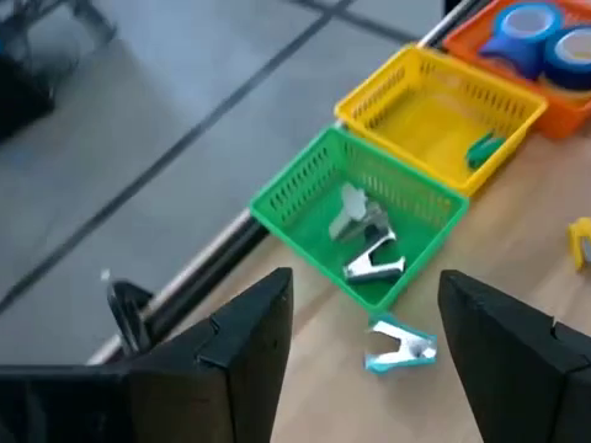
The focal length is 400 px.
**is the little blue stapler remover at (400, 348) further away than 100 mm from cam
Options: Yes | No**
Yes

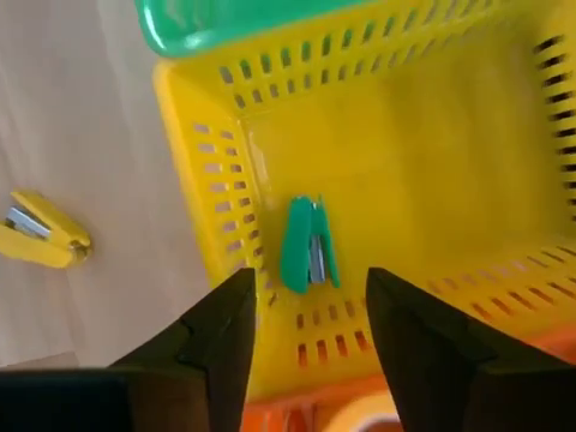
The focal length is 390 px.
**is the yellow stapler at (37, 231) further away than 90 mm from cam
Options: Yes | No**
Yes

